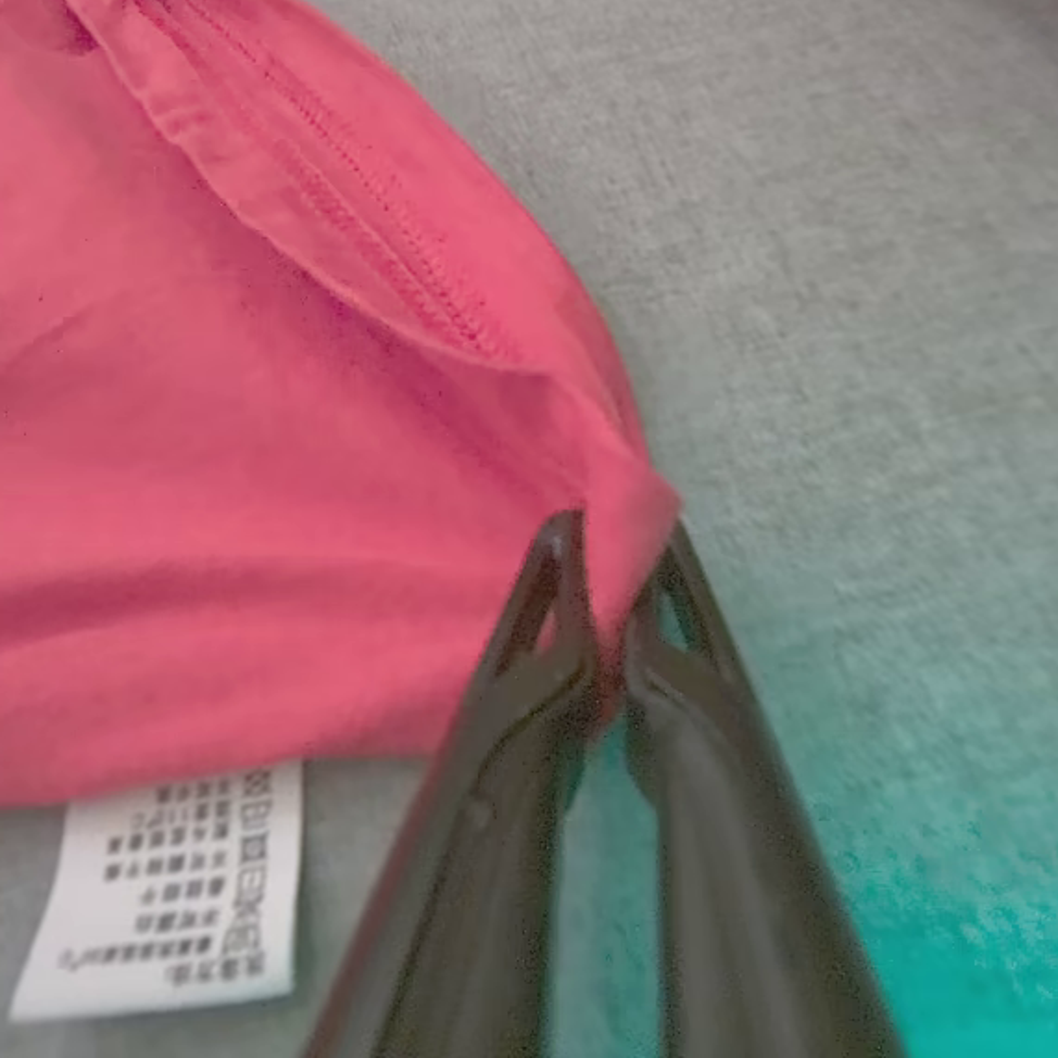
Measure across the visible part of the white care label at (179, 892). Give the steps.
Physical size ≈ 2.7 cm
Endpoints: (45, 906), (300, 880)
Apparent size = √((300 - 45)² + (906 - 880)²) = 256 px
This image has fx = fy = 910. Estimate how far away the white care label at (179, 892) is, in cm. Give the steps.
Depth = focal length × physical size / apparent size = 910 × 2.7 / 256 = 9.6 cm
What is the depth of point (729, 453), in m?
0.11
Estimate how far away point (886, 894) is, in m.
0.08
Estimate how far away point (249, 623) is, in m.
0.10
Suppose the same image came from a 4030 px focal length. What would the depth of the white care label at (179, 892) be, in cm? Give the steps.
Depth = focal length × physical size / apparent size = 4030 × 2.7 / 256 = 42.5 cm
